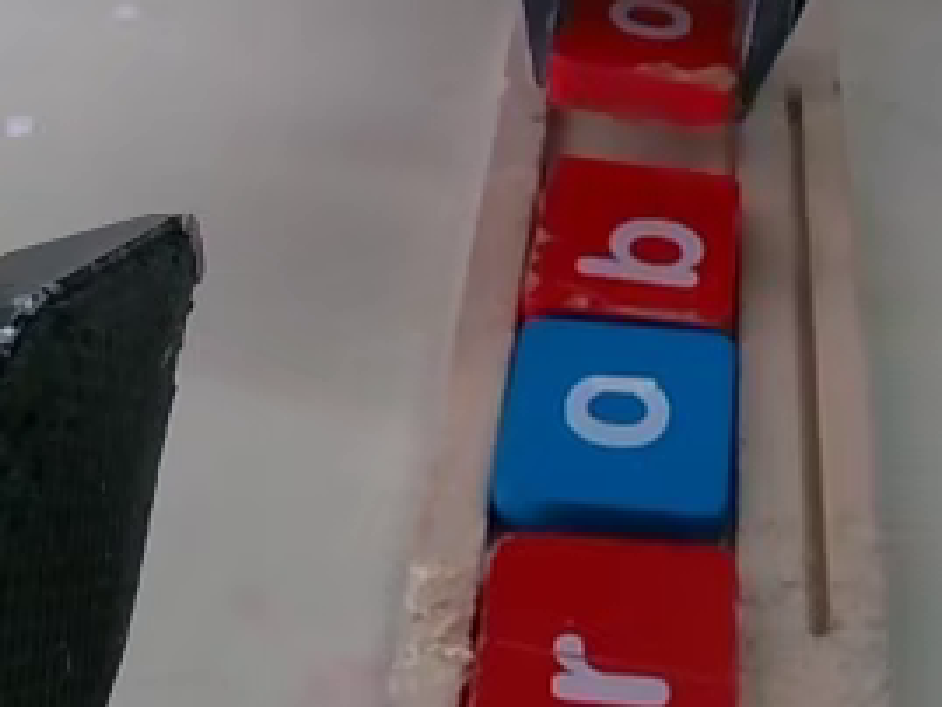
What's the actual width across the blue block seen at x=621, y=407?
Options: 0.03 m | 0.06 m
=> 0.03 m
